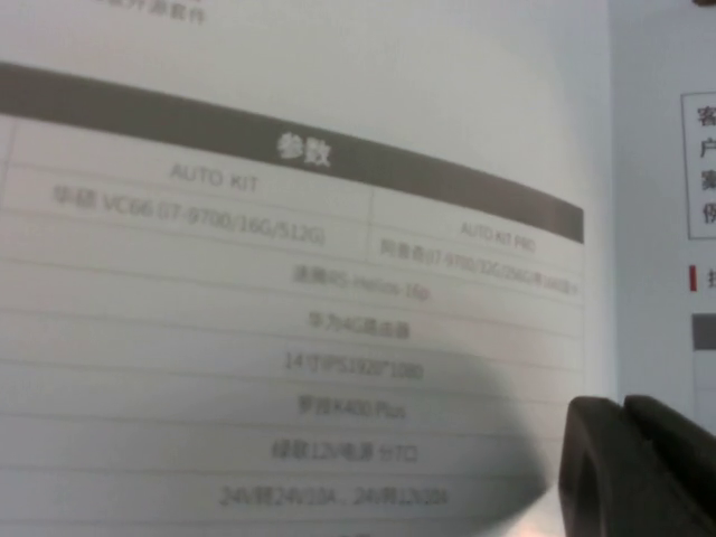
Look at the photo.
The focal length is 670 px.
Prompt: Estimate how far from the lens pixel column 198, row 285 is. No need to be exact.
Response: Around 0.11 metres.

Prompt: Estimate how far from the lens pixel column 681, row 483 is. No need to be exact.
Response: Around 0.09 metres.

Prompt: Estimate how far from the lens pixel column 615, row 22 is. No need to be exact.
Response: Around 0.15 metres.

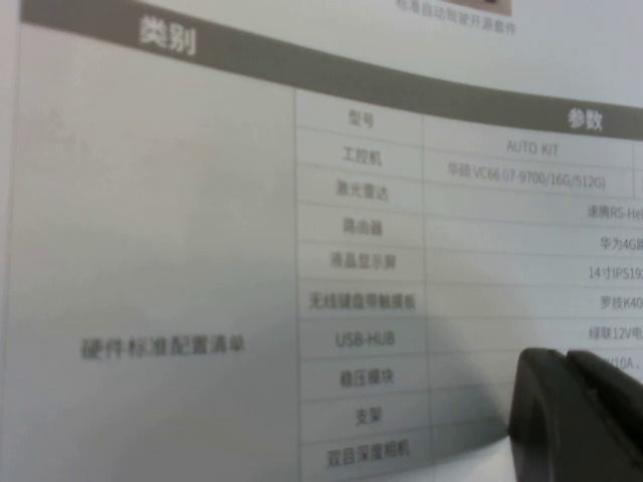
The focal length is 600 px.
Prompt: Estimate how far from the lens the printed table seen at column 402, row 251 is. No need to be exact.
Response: Around 0.12 metres.

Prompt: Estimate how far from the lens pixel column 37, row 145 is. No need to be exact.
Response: Around 0.10 metres.

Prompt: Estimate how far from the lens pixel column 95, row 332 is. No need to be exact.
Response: Around 0.10 metres.

